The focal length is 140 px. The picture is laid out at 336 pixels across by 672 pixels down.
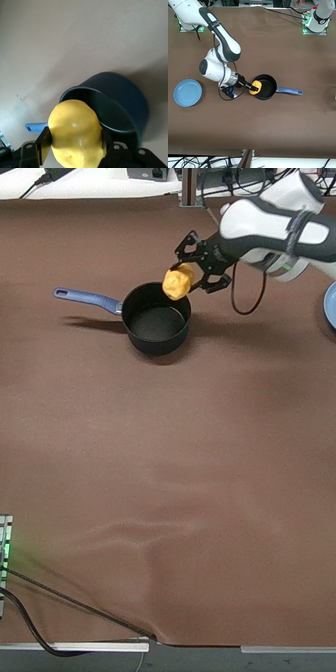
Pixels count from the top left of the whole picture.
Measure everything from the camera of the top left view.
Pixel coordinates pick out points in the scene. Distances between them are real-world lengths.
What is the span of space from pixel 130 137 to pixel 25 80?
422 mm

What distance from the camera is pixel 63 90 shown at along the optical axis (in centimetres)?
40.8

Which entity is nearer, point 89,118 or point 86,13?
point 89,118

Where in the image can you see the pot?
[113, 105]

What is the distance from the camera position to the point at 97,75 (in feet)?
0.91

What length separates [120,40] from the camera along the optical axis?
0.804 ft

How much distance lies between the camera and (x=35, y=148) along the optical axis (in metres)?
0.11

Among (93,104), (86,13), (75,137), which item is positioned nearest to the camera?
(75,137)

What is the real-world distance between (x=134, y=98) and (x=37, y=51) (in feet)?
1.01

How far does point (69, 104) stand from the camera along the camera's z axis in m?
0.14

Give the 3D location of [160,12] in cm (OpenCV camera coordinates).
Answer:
(11.1, -10.5, 19.4)

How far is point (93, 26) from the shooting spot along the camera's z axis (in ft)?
0.87

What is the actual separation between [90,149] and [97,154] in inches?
0.47

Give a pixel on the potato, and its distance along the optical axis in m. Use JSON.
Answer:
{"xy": [75, 134], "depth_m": 0.130}

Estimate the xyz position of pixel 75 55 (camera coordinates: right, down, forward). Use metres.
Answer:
(-0.021, -0.068, 0.322)

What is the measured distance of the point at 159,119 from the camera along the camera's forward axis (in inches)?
10.47

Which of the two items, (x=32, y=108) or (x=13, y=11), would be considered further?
(x=32, y=108)

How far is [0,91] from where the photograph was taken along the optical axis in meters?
0.73

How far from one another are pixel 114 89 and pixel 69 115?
103mm
